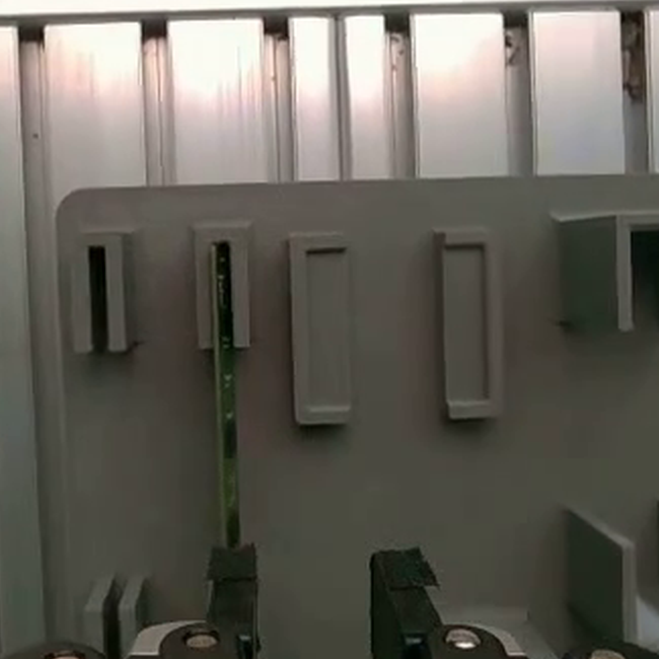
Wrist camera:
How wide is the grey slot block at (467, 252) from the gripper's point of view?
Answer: Maybe 0.7 in.
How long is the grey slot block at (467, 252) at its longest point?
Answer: Best guess, 2.3 in.
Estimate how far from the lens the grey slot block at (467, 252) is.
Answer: The depth is 9.8 in.
